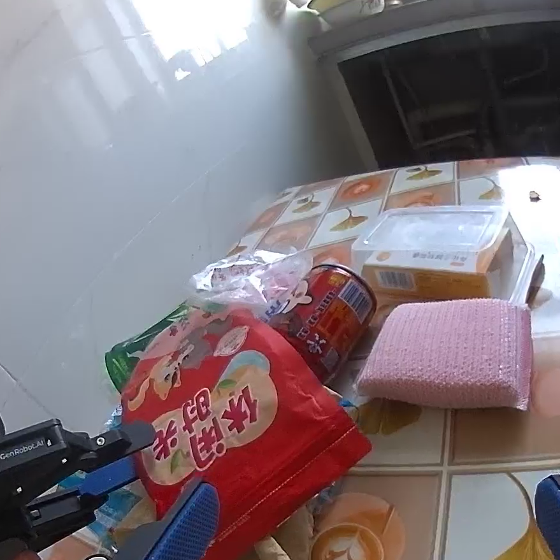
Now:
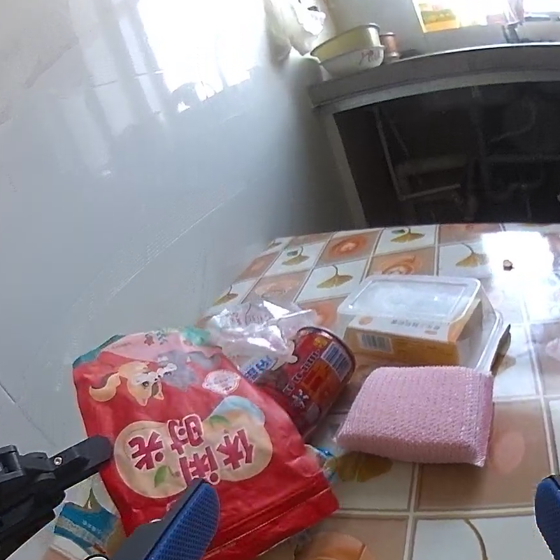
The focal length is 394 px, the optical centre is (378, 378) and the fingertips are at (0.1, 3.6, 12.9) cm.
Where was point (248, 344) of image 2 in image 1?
[258, 292]
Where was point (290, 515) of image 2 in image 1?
[306, 476]
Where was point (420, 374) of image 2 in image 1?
[447, 309]
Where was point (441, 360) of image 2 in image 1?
[470, 293]
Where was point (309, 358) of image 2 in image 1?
[325, 298]
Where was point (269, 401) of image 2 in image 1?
[280, 346]
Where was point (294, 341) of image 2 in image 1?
[307, 281]
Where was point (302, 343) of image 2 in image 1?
[316, 282]
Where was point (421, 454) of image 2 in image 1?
[454, 398]
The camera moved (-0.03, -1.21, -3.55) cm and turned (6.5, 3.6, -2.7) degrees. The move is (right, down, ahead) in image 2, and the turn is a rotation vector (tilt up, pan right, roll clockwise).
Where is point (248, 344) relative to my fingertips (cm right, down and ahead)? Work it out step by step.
In image 1: (258, 292)
Lens distortion: too large to triangulate
Estimated depth ≈ 32.6 cm
Right of the camera ≈ -11.2 cm
Down from the camera ≈ -3.0 cm
From the fingertips = (right, down, depth) − fingertips = (-11.2, -3.0, 32.6) − (0.1, 3.6, 12.9) = (-11.3, -6.6, 19.7) cm
If I closed now, would that point be between the fingertips? no
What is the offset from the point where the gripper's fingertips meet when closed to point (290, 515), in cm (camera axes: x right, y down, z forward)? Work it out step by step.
In image 1: (306, 476)
Lens distortion: too large to triangulate
Estimated depth ≈ 22.8 cm
Right of the camera ≈ -5.4 cm
Down from the camera ≈ 8.5 cm
From the fingertips = (right, down, depth) − fingertips = (-5.4, 8.5, 22.8) − (0.1, 3.6, 12.9) = (-5.5, 4.9, 9.9) cm
If I closed now, would that point be between the fingertips? no
